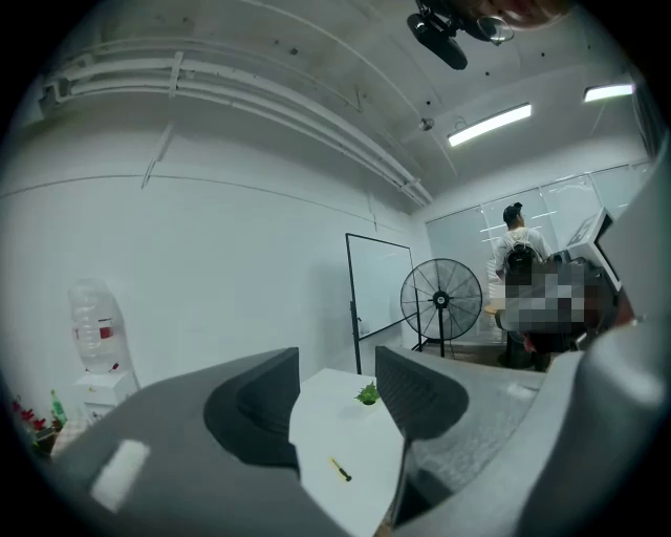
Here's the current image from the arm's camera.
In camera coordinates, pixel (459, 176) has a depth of 7.1 ft.
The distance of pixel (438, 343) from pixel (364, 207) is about 8.7 ft.
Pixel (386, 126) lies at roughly 6.2 ft from the camera.
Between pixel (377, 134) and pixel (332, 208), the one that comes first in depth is pixel (332, 208).
